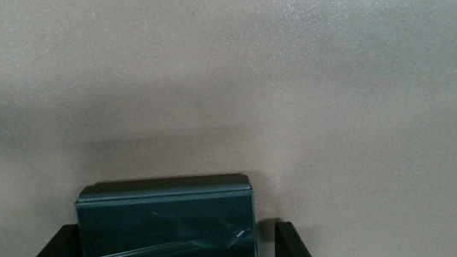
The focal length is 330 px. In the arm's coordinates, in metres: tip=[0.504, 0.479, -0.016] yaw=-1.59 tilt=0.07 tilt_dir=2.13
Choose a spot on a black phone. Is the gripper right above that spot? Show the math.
Black phone: at (166, 245)
Spot straight below the gripper: (178, 229)
Offset right in the picture ≈ 0.000 m
Offset up in the picture ≈ 0.013 m, ignoring height (the point only appears below the landing spot because of the viewpoint)
Picture right, in the arm's axes = (cos(yaw), sin(yaw)) = (cos(-1.59), sin(-1.59)) = (-0.019, -1.000)
Picture up, in the arm's axes = (-sin(yaw), cos(yaw)) = (1.000, -0.019)
Move = offset right * picture right + offset up * picture up = 0.000 * (-0.019, -1.000) + 0.013 * (1.000, -0.019) = (0.013, 0.000) m
Goal = tip + move = (0.504, 0.479) + (0.013, 0.000) = (0.517, 0.479) m
Distance to move = sqrt(0.013^2 + 0.000^2) = 0.013 m
Lined up (within 0.02 m)? 0.013 < 0.02, so yes
